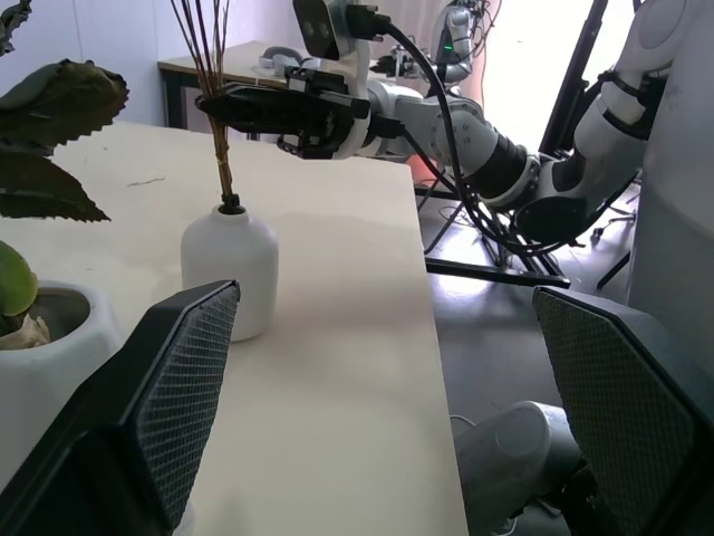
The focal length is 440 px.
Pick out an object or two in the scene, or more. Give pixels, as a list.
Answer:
- grey floor (491, 359)

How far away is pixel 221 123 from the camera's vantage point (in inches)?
11.54

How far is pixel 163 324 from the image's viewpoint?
0.238 ft

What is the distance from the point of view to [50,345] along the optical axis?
0.131 m

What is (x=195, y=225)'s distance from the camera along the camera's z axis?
0.309 meters

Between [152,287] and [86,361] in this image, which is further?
[152,287]

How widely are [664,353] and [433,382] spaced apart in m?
0.295

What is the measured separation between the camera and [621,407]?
0.225ft

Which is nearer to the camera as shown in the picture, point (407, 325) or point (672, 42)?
point (672, 42)

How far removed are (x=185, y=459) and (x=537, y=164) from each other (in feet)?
1.403

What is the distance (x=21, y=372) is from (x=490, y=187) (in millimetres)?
390

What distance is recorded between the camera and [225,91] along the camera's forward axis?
0.285 m

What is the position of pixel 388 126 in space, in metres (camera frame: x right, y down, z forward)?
(0.028, -0.123, 0.379)

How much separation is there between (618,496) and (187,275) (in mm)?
300

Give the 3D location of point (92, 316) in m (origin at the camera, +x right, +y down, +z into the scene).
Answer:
(-0.088, 0.016, 0.145)

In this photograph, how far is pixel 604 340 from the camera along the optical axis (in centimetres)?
7.5

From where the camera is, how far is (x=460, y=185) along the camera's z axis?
39.7 centimetres
